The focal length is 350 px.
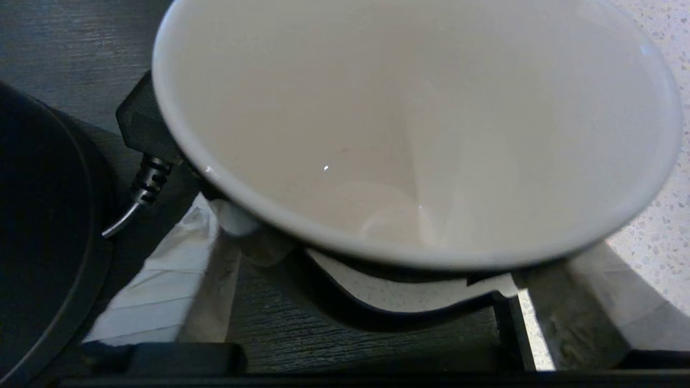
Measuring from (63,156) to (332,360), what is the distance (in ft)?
0.45

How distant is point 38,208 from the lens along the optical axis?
13.1cm

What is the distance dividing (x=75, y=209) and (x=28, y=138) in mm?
34

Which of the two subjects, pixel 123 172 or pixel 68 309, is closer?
pixel 68 309

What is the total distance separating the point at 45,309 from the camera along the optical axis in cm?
12.3

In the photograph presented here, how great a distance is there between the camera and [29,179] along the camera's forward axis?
0.13m

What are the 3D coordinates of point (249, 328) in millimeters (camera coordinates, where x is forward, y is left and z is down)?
(152, 43, 57)

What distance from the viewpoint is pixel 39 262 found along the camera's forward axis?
12.6 centimetres

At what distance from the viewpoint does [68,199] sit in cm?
13.5

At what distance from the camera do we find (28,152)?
135 millimetres

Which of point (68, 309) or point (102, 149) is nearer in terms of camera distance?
point (68, 309)

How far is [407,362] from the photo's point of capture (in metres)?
0.15

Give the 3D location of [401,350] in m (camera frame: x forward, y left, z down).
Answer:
(0.148, -0.023, 0.065)

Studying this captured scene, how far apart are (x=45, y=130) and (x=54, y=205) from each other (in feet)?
0.11

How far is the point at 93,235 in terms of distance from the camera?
13.4cm

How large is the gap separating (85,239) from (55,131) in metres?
0.05
